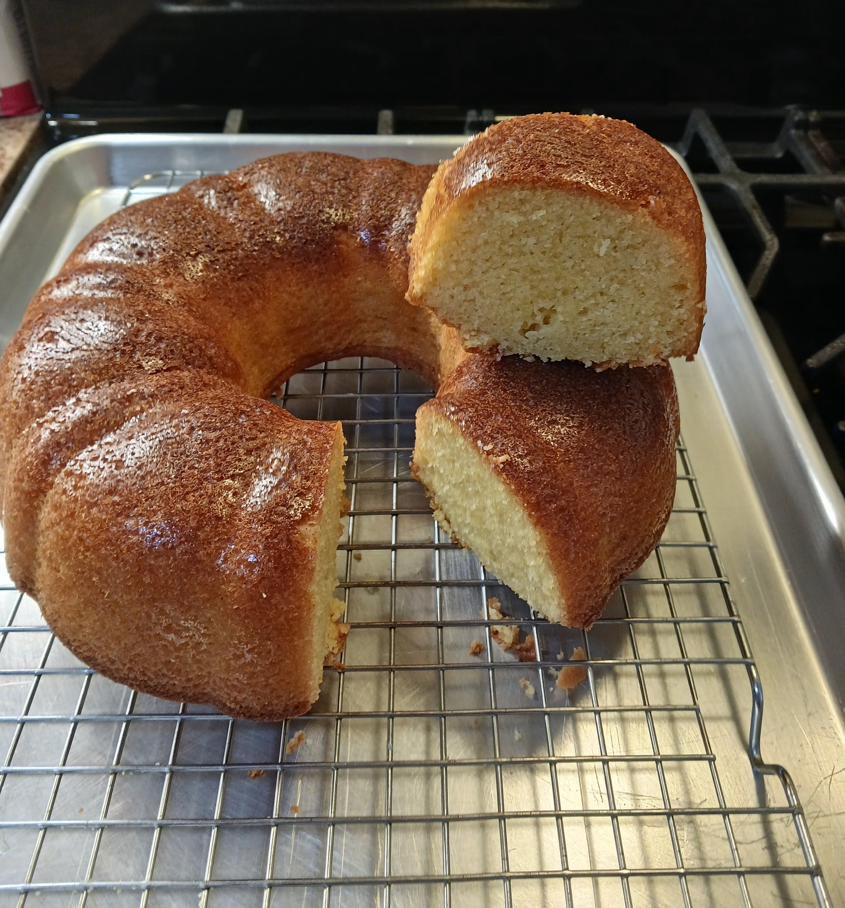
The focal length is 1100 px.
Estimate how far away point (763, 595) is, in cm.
40.5
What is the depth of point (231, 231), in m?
0.432
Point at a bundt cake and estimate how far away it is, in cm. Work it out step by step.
Position in the image: (564, 244)
Edges: (421, 214), (702, 274)
Span in pixels = sqrt((702 - 421)^2 + (274 - 214)^2) = 287 px
True span: about 9.2 cm
Distance = focal length * true span / span in pixels = 1100 * 9.2 / 287 = 35.3 cm
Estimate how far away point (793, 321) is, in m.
0.490
